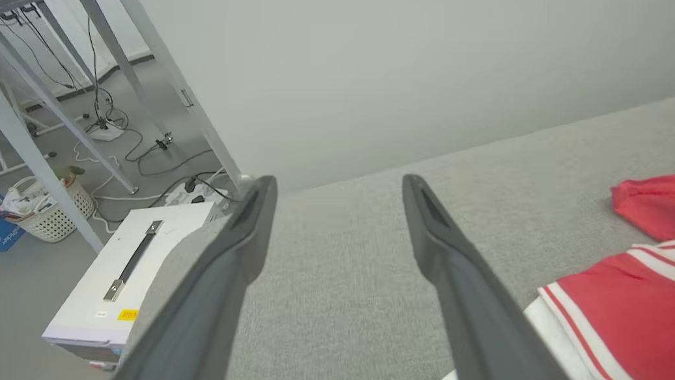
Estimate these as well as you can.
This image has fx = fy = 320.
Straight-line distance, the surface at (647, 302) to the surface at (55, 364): 1.087 m.
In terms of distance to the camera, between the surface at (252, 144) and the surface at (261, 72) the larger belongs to the surface at (252, 144).
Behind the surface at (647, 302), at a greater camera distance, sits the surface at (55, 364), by 0.509 m.
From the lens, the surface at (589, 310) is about 0.235 m away.
